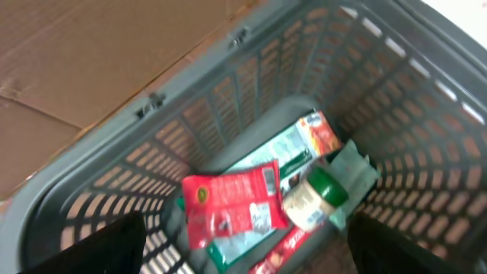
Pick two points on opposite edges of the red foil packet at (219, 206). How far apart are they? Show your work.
True size: about 15.9 cm
Edge pixels: (186, 213), (281, 196)
Apparent size = sqrt((281 - 186)^2 + (213 - 196)^2) = 97 px
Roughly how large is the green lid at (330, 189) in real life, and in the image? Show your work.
True size: about 6.4 cm
Edge pixels: (311, 171), (343, 202)
Apparent size = sqrt((343 - 311)^2 + (202 - 171)^2) = 45 px
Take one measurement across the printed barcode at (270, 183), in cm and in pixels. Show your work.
True size: about 4.4 cm
Edge pixels: (267, 168), (273, 194)
Apparent size = sqrt((273 - 267)^2 + (194 - 168)^2) = 27 px
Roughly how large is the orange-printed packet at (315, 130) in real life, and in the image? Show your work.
True size: about 7.5 cm
Edge pixels: (306, 116), (329, 152)
Apparent size = sqrt((329 - 306)^2 + (152 - 116)^2) = 43 px
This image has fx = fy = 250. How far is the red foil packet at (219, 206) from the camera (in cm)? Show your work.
Distance = focal length * true size / apparent size = 250 * 15.9 / 97 = 41.0 cm
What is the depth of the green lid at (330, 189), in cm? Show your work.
Distance = focal length * true size / apparent size = 250 * 6.4 / 45 = 35.6 cm
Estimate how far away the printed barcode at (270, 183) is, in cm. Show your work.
Distance = focal length * true size / apparent size = 250 * 4.4 / 27 = 40.7 cm
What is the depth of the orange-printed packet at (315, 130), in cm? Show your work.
Distance = focal length * true size / apparent size = 250 * 7.5 / 43 = 43.6 cm
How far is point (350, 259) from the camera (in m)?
0.33
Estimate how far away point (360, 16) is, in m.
0.28
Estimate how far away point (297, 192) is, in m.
0.38
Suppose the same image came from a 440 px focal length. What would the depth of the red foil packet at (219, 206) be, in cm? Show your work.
Distance = focal length * true size / apparent size = 440 * 15.9 / 97 = 72.1 cm
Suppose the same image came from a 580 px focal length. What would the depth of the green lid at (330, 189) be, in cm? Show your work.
Distance = focal length * true size / apparent size = 580 * 6.4 / 45 = 82.5 cm
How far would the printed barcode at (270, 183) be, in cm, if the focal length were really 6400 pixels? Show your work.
Distance = focal length * true size / apparent size = 6400 * 4.4 / 27 = 1043.0 cm
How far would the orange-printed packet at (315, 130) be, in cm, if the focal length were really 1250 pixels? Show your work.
Distance = focal length * true size / apparent size = 1250 * 7.5 / 43 = 218.0 cm
